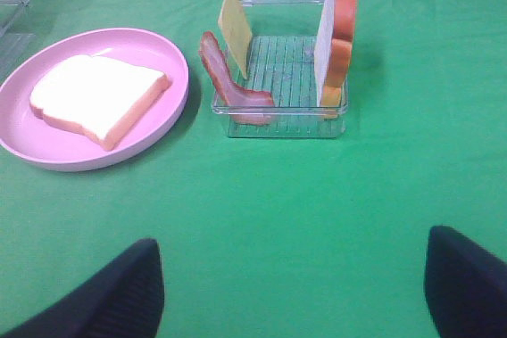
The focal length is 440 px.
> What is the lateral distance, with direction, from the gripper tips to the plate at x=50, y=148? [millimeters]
left: 239
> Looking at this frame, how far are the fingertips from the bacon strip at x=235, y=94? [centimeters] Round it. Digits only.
37
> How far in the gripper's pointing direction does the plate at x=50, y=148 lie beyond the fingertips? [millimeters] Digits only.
342
